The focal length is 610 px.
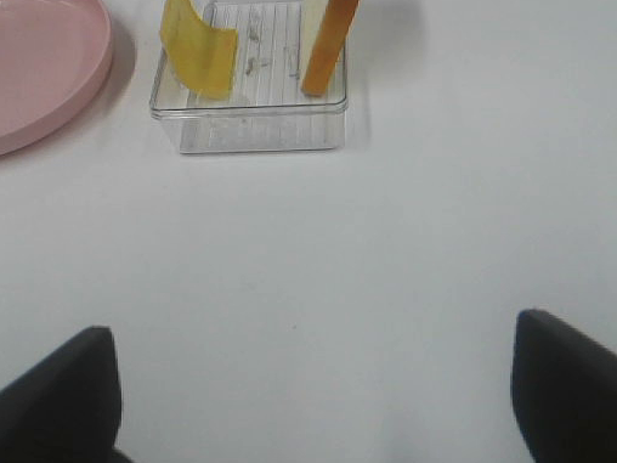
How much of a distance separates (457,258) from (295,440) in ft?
0.481

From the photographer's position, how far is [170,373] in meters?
0.356

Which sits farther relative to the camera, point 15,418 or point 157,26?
point 157,26

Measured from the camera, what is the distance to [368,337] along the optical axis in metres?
0.358

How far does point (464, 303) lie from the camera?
1.198ft

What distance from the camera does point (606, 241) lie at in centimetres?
38.1

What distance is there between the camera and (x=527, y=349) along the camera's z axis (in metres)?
0.114

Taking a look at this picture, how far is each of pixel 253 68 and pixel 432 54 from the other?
145 millimetres

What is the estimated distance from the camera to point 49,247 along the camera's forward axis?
1.342 feet

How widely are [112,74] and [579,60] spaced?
0.373 metres

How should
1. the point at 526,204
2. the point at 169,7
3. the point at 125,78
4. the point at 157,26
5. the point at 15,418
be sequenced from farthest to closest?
the point at 157,26, the point at 125,78, the point at 169,7, the point at 526,204, the point at 15,418

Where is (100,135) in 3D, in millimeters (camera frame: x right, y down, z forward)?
(-159, -73, 461)

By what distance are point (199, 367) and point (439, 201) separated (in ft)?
0.612

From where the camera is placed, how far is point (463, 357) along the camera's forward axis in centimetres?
34.7

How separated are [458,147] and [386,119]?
0.057m

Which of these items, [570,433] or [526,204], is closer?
[570,433]

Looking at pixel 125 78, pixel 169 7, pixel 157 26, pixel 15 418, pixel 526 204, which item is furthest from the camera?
pixel 157 26

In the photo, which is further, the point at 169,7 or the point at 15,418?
the point at 169,7

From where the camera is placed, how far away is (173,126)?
41.7 cm

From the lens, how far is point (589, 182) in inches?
15.96

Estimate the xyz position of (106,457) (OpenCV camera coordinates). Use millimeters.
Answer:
(-37, 41, 114)

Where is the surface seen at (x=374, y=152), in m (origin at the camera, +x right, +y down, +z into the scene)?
(0.048, -0.057, 0.433)

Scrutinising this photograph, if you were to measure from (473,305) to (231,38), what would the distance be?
29.7 cm
